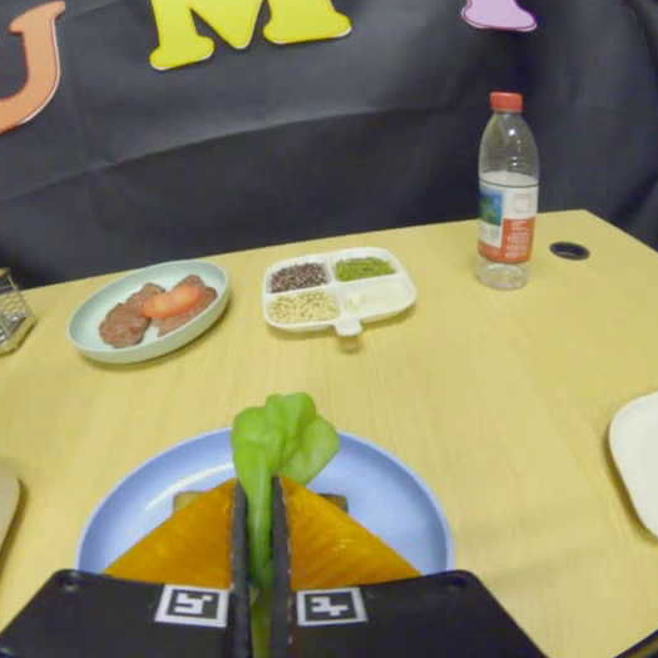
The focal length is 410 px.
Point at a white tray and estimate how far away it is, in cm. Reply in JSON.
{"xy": [374, 298], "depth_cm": 41.1}
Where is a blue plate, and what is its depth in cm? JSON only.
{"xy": [369, 476], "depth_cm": 20.3}
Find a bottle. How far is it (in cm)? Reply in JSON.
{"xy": [508, 154], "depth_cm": 31.8}
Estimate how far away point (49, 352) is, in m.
0.468
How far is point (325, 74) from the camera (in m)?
0.585
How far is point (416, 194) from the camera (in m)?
0.702
